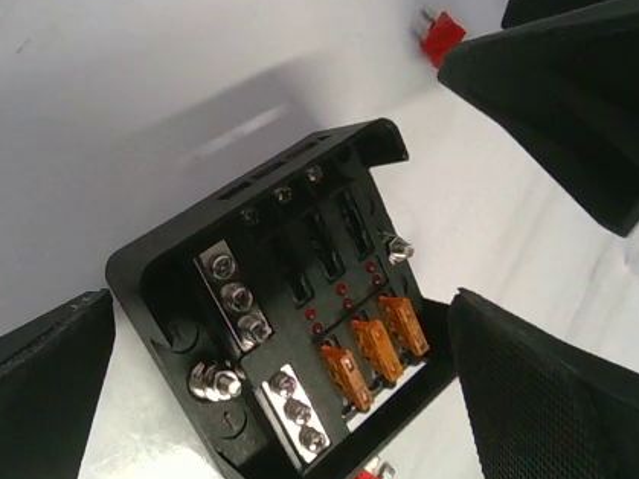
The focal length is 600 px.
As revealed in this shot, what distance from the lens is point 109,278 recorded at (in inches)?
6.16

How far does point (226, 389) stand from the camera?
156 mm

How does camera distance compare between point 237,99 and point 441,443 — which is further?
point 441,443

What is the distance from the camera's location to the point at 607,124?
0.167m

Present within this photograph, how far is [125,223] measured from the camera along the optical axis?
163mm

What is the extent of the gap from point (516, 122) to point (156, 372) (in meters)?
0.134

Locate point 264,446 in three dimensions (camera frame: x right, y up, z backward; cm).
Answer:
(-1.6, -5.9, -17.0)

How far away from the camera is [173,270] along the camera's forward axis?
146 millimetres

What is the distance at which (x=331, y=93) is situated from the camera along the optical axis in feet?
0.654

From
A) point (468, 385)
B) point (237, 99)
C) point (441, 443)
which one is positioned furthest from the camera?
point (441, 443)

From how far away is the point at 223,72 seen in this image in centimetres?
17.7

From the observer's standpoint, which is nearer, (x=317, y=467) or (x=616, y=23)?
(x=616, y=23)

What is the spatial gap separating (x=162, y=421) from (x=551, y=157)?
0.140 m

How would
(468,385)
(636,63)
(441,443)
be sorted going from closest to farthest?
(468,385) → (636,63) → (441,443)

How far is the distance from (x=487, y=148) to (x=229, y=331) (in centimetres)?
14.1

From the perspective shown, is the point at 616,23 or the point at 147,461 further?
the point at 147,461

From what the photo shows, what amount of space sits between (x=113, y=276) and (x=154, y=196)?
1.08 inches

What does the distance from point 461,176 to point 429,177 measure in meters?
0.017

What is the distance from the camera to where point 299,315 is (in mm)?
166

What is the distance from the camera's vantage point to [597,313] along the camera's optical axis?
0.964 ft

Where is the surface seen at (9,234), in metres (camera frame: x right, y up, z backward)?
(-0.078, 0.001, -0.146)

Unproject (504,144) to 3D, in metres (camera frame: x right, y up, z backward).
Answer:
(0.076, 0.039, -0.250)

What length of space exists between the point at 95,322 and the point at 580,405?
10.5 cm
